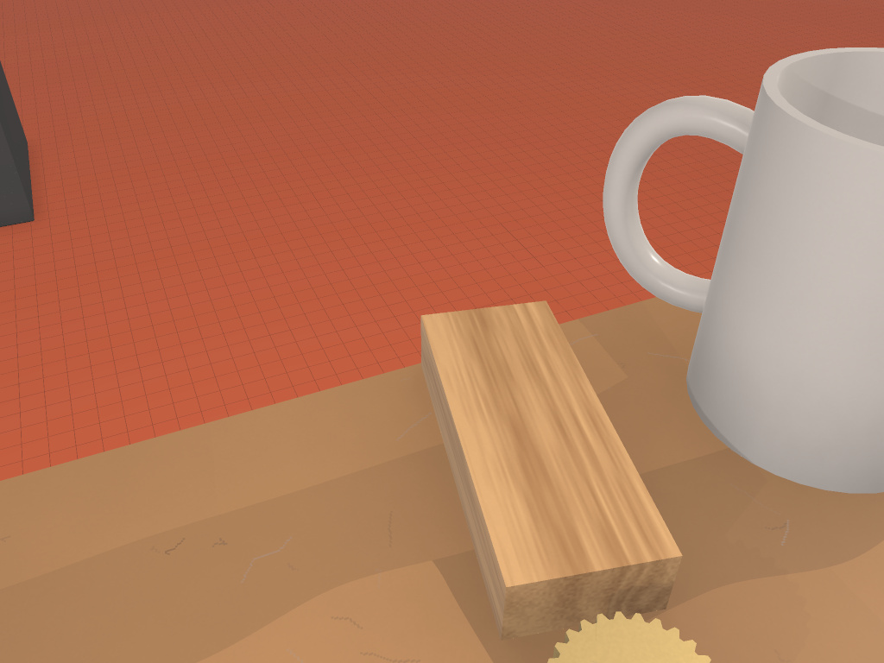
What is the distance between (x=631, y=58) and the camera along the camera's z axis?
313.3 centimetres

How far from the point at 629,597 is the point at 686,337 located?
0.106 m

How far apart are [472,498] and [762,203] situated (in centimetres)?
9.4

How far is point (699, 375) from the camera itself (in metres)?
0.219

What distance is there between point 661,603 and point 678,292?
0.306 feet

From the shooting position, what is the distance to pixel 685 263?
1.956 meters

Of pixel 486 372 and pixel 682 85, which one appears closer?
pixel 486 372

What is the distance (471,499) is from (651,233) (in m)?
1.985

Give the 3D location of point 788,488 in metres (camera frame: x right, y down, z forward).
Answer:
(0.088, 0.040, 0.201)

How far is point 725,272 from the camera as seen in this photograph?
20.0 centimetres

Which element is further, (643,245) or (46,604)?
(643,245)

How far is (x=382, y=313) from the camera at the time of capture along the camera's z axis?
1.783m

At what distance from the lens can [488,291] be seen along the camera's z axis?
1.855 meters

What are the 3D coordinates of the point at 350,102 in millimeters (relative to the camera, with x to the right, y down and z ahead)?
(-316, -794, 2755)

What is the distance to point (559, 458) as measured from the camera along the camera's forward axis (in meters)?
0.183

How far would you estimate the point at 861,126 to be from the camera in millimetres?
210

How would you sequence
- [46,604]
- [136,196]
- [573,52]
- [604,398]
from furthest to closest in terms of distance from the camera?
1. [573,52]
2. [136,196]
3. [604,398]
4. [46,604]
